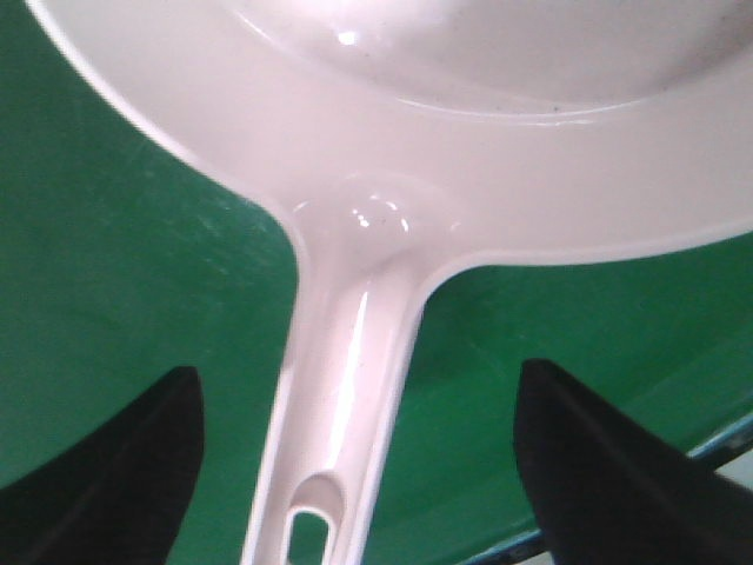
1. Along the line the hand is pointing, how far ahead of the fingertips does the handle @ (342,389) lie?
0.018 m
